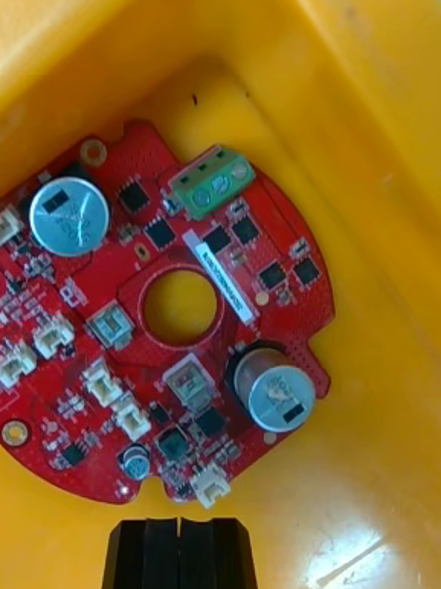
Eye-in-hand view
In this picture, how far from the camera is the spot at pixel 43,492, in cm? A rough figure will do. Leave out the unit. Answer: 17
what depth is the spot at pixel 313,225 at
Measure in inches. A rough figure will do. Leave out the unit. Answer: 6
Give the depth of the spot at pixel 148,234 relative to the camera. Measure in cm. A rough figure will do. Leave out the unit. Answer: 14
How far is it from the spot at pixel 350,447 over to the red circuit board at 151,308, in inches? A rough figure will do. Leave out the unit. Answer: 3
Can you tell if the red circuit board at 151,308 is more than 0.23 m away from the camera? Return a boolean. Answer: false
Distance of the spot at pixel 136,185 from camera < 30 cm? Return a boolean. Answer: true
